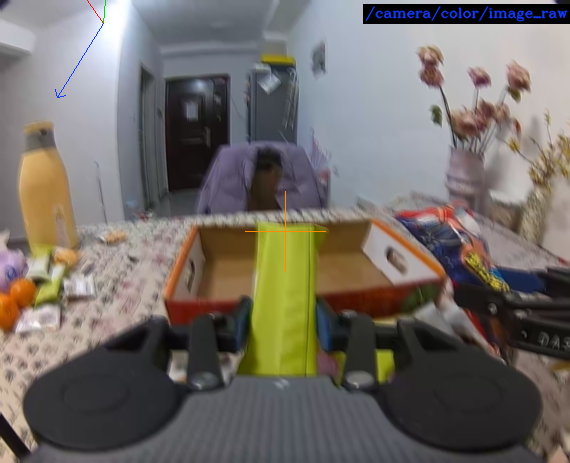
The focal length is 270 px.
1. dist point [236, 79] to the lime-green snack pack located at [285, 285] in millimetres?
4830 millimeters.
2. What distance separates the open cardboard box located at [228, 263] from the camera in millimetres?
452 millimeters.
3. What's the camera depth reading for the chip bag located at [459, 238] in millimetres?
161 millimeters.
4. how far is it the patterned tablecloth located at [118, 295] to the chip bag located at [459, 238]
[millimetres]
426 millimeters.
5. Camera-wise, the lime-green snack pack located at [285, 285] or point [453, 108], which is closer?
The lime-green snack pack located at [285, 285].
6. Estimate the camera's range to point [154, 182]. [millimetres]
3722 millimeters.
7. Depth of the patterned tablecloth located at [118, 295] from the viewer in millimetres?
342 millimeters.
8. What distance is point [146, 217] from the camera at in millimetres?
2685 millimeters.
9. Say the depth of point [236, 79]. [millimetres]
4005 millimeters.
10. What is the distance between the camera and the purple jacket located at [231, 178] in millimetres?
1207 millimeters.
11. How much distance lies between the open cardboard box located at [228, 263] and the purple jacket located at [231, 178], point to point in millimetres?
834 millimeters.
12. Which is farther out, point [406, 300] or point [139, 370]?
Point [406, 300].
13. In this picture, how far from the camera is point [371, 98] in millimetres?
1385 millimeters.
